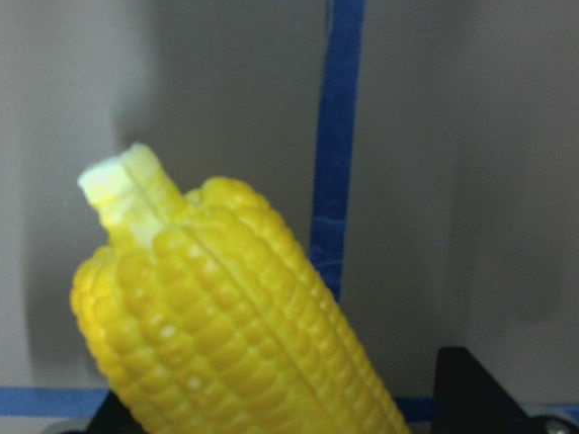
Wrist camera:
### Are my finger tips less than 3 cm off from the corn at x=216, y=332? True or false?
False.

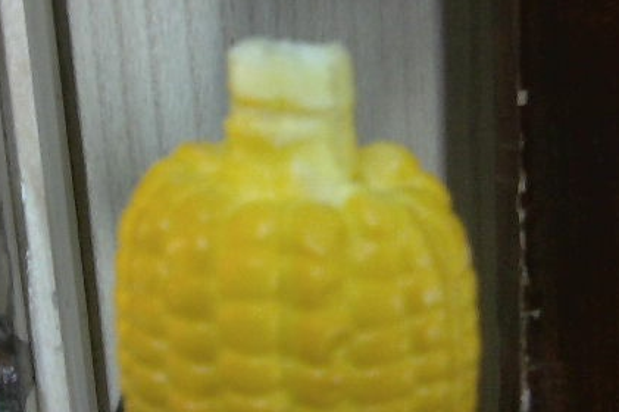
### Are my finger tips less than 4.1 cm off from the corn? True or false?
False.

